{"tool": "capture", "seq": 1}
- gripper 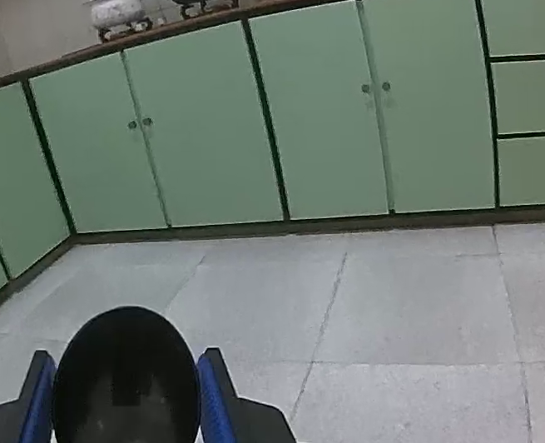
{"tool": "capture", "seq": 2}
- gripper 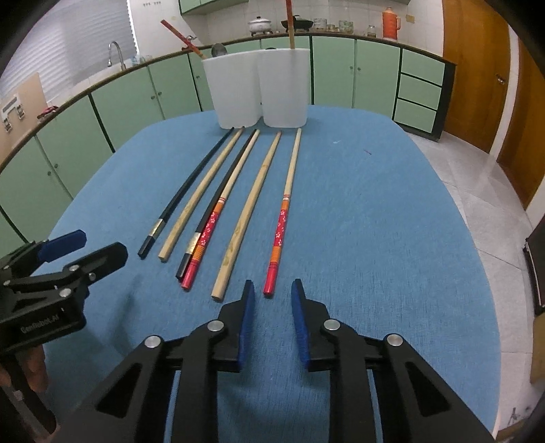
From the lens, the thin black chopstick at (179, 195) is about 0.20 m away.
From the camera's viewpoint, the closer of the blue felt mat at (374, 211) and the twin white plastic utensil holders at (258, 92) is the blue felt mat.
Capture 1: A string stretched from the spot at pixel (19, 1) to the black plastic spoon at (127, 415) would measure 2.77 m.
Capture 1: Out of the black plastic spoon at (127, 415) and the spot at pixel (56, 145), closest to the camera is the black plastic spoon at (127, 415).
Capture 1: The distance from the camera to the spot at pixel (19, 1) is 2.26 m.
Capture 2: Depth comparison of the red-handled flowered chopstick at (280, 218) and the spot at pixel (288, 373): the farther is the red-handled flowered chopstick at (280, 218).
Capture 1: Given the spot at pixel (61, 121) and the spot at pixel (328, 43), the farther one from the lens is the spot at pixel (61, 121).
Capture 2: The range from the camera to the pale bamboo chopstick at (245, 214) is 0.17 m.
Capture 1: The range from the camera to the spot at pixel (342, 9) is 1.46 m.
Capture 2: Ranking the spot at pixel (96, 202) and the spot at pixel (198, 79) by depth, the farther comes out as the spot at pixel (198, 79).
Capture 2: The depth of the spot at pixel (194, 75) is 1.40 m.
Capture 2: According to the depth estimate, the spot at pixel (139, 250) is 0.16 m from the camera.
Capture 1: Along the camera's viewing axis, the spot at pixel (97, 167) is 1.93 m out.
